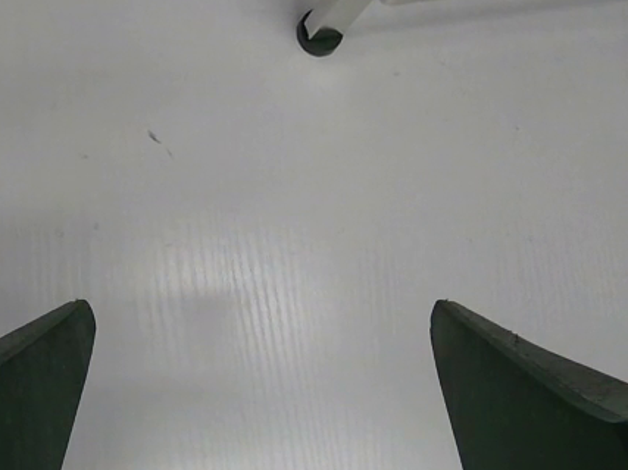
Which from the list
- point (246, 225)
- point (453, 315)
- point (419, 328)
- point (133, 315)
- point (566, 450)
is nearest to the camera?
point (566, 450)

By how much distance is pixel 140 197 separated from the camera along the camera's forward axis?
0.268m

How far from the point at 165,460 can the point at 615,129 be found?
317mm

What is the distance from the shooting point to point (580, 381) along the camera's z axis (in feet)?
0.308

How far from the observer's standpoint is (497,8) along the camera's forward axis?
13.46 inches

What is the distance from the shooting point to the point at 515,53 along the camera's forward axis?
1.125ft

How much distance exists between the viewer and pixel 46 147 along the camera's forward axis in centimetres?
25.6

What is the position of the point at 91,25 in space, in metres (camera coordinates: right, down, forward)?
(-0.105, -0.099, 0.267)

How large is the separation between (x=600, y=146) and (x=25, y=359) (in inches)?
13.63

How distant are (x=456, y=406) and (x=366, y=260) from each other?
0.562 feet

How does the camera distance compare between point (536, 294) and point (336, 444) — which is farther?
point (536, 294)

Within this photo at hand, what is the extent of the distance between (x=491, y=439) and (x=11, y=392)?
0.090m

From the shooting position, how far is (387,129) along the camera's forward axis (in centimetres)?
31.2

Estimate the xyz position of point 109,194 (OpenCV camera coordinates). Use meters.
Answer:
(-0.096, -0.019, 0.263)

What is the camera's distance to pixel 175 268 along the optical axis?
0.270 meters

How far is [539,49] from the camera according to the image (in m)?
0.349

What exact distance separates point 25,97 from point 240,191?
108 millimetres

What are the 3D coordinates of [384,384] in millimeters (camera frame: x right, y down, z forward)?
(36, 77, 299)

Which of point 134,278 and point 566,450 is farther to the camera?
point 134,278

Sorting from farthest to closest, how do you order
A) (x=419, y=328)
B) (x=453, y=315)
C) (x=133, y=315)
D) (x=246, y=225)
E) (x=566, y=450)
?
(x=419, y=328), (x=246, y=225), (x=133, y=315), (x=453, y=315), (x=566, y=450)

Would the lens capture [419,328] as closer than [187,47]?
No

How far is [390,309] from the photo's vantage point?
0.304m

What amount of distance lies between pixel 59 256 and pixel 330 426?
0.507ft
